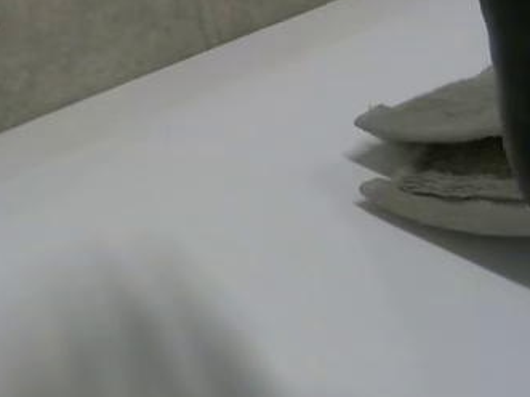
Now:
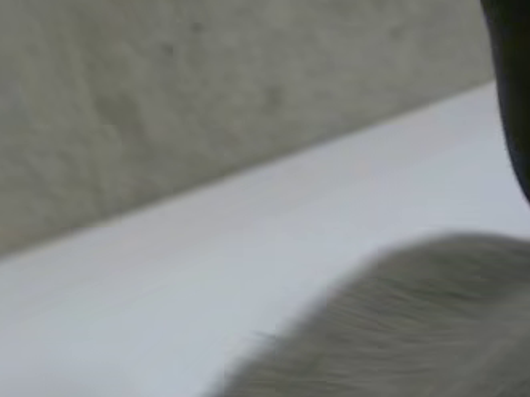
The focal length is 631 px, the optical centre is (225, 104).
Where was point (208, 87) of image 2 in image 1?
out of view
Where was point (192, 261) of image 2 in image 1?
[300, 65]
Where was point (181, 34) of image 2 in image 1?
out of view
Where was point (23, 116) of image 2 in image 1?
out of view
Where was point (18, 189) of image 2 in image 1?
[132, 21]
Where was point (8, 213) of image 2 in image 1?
[126, 42]
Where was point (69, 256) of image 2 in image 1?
[185, 74]
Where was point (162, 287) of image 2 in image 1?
[277, 84]
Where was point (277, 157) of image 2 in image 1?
out of view
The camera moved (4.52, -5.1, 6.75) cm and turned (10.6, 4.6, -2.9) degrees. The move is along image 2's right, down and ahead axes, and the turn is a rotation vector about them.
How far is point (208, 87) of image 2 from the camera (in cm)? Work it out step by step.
Same point in image 1: out of view, so can't triangulate
Depth by eye ~ 67.9 cm
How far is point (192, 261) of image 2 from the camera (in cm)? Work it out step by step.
Same point in image 1: (300, 65)
Lens distortion: small
Without the rotation = (300, 65) rotated by (-10.6, -4.6, 2.9) degrees = (248, 185)
Shift in y = 185 - 261 = -76 px
Pixels from centre = 185 - 104 = 81 px
Depth = (focal length * move down - pixels from centre * move ahead) / shift = (631 * (-5.1) - 81 * 6.75) / (-76) = (-3218.1 - 546.75) / (-76) = -3764.85 / (-76) = 49.5 cm
